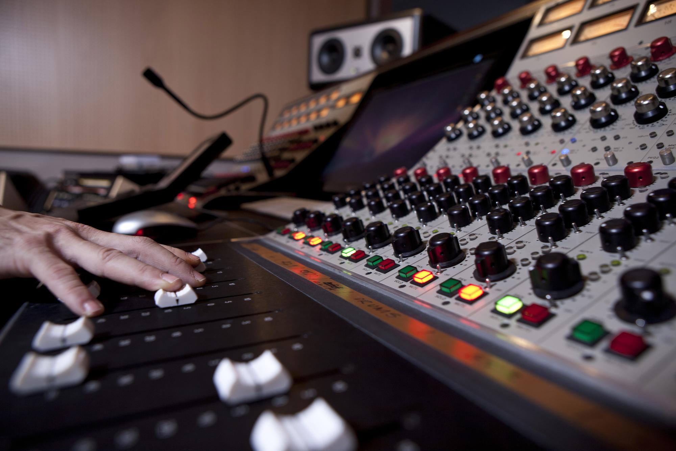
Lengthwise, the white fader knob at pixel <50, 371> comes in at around 2.6 cm.
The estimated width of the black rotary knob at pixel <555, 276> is 1.9 cm.
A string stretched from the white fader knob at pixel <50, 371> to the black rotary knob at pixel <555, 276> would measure 16.8 cm.
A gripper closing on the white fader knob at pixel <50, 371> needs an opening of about 1.0 cm.
